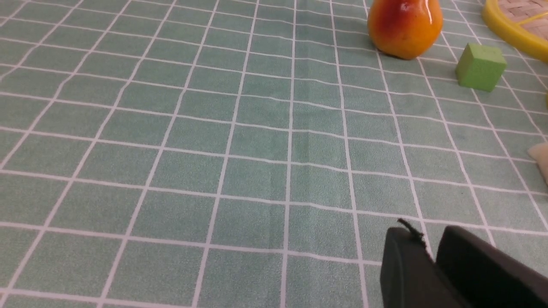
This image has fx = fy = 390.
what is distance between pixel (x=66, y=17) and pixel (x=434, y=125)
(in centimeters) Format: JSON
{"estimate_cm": 37.9}
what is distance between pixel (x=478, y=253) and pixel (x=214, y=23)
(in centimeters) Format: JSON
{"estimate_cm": 39.4}
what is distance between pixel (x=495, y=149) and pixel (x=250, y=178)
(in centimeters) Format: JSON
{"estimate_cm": 22.0}
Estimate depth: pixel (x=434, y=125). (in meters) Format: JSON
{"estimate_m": 0.350}
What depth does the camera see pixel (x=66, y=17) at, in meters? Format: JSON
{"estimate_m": 0.398}
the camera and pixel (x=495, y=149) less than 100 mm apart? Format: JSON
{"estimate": false}
